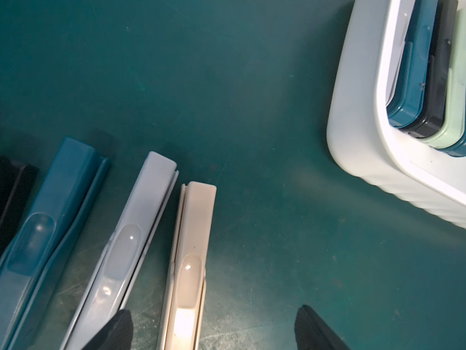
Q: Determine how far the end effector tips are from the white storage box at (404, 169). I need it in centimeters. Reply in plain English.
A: About 15.9 cm straight-line.
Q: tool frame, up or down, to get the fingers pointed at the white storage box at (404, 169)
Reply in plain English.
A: The gripper should go up.
